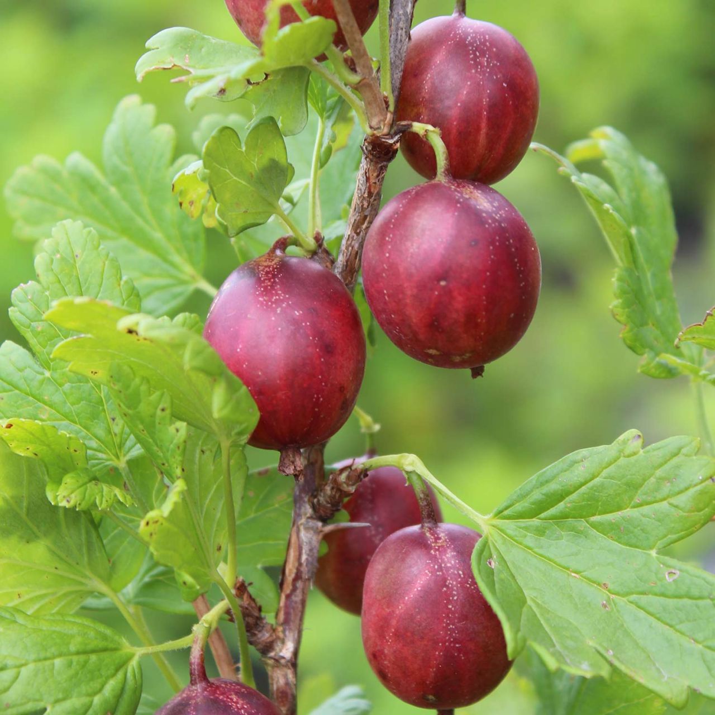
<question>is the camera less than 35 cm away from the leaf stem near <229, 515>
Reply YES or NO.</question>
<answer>YES.</answer>
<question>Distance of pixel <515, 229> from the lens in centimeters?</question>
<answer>Close to 15.5 cm.</answer>
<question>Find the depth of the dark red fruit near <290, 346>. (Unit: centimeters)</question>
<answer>I'd estimate 15.3 cm.</answer>
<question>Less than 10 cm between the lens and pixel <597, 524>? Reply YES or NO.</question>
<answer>NO.</answer>
